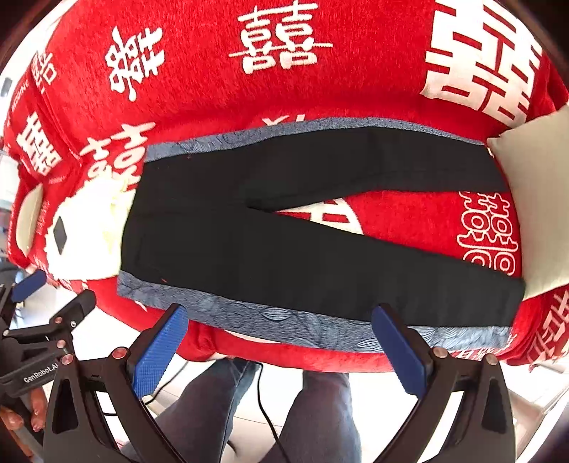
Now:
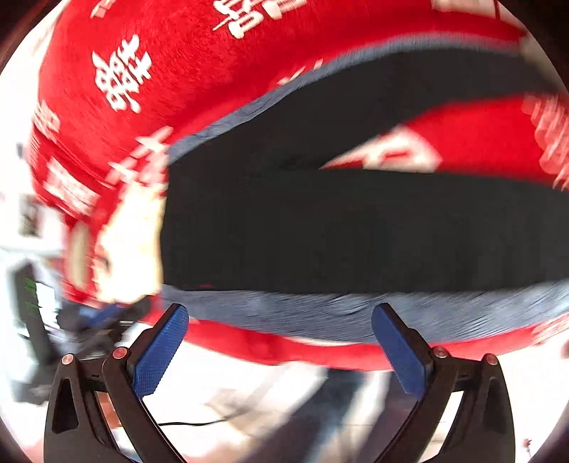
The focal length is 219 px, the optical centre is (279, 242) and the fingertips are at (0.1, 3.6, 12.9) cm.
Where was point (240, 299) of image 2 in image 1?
[192, 296]
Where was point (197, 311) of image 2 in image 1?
[153, 300]
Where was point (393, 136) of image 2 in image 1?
[334, 204]
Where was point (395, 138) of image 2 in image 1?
[336, 206]
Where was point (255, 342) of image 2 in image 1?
[201, 333]
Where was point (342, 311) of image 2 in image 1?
[273, 317]
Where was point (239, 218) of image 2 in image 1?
[205, 234]
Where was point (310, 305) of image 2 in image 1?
[250, 310]
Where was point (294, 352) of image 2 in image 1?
[232, 344]
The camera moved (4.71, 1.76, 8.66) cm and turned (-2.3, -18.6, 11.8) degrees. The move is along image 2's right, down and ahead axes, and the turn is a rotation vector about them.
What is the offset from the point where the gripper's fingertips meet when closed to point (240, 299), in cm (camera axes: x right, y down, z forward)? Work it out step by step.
Match in image 1: (192, 296)
Lens distortion: too large to triangulate
Estimated depth ≈ 29.5 cm
Right of the camera ≈ -5.5 cm
Down from the camera ≈ 7.9 cm
From the fingertips = (right, down, depth) - fingertips = (-5.5, 7.9, 29.5) - (0.1, 3.6, 12.9) = (-5.6, 4.3, 16.6) cm
Between the fingers? no
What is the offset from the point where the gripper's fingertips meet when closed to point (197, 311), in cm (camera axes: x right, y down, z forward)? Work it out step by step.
Match in image 1: (153, 300)
Lens distortion: too large to triangulate
Estimated depth ≈ 32.7 cm
Right of the camera ≈ -13.3 cm
Down from the camera ≈ 11.3 cm
From the fingertips = (right, down, depth) - fingertips = (-13.3, 11.3, 32.7) - (0.1, 3.6, 12.9) = (-13.4, 7.7, 19.8) cm
Between the fingers? no
